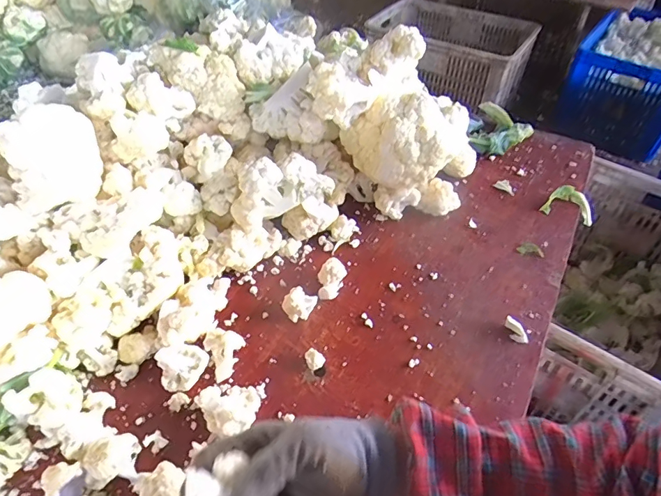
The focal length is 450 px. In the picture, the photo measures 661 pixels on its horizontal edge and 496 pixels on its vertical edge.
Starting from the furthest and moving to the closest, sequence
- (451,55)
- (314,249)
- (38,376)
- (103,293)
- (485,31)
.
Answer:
(485,31) → (451,55) → (314,249) → (103,293) → (38,376)

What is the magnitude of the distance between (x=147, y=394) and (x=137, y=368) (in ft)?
0.124

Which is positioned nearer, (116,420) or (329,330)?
(116,420)

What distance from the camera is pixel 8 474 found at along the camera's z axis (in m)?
0.458

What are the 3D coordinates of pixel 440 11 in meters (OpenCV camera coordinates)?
(0.349, -0.752, 1.438)

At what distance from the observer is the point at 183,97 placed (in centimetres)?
60.6

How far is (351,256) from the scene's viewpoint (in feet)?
2.220

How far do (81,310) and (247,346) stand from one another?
0.193 metres

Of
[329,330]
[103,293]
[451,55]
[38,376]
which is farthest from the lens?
[451,55]

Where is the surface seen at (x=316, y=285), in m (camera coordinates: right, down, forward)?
(-0.019, 0.053, 0.632)

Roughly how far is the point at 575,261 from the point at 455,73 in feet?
2.134

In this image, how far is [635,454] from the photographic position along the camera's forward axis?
0.989 feet

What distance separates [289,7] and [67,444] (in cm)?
164.4

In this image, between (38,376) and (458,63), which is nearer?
(38,376)

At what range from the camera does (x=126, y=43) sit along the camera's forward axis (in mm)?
1686

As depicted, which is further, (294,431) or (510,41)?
(510,41)

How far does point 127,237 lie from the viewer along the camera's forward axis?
1.870 ft

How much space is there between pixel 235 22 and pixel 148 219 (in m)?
0.792

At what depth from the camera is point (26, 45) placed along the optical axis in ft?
5.425

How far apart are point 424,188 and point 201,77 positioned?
14.20 inches

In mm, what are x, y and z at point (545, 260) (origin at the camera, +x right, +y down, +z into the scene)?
(320, 19, 672)

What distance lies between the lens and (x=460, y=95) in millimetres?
1455

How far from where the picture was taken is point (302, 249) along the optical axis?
685mm
